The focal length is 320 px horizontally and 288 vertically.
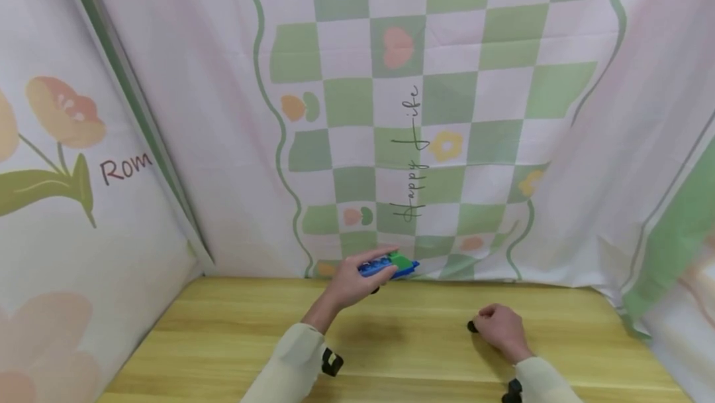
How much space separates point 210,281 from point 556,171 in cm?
84.6

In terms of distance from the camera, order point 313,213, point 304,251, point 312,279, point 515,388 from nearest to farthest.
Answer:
point 515,388, point 313,213, point 304,251, point 312,279

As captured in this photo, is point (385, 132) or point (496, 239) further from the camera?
point (496, 239)

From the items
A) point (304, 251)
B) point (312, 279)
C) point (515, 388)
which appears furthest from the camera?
point (312, 279)

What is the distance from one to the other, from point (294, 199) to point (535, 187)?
18.45 inches

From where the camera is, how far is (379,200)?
0.650m

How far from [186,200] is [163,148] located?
133 mm

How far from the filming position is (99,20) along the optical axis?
0.506 m

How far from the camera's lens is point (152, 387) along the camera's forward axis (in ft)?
1.826

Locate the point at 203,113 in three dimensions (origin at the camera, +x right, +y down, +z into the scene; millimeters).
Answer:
(-272, -174, 563)

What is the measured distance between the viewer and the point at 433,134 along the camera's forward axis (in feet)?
1.808

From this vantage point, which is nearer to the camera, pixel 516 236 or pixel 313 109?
pixel 313 109

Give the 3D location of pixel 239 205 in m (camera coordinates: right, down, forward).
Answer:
(-0.256, 0.009, 0.683)

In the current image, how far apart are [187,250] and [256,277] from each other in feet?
0.615

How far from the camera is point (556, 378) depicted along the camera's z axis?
0.439m

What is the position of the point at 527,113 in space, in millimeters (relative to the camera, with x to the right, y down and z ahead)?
(276, -159, 525)

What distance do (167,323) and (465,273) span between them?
68.8cm

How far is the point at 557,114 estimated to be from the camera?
51.4 centimetres

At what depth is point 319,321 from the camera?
0.448 m

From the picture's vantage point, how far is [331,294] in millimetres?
470

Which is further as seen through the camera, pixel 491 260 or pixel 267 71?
pixel 491 260

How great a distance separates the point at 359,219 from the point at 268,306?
0.309 metres

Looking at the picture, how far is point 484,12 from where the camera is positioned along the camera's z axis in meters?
0.463
